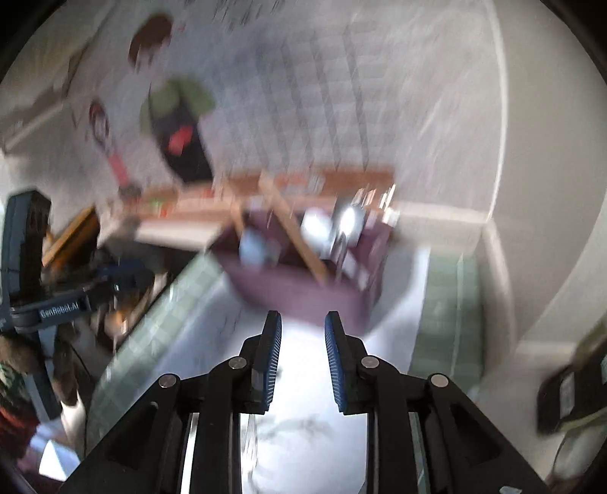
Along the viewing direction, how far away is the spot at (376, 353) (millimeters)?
231
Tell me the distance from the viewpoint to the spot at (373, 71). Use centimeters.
19.8
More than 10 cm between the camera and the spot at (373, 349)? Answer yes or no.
yes
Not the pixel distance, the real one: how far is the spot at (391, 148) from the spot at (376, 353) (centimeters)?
24.8
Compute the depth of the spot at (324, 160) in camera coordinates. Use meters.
0.314
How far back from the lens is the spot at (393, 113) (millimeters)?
228
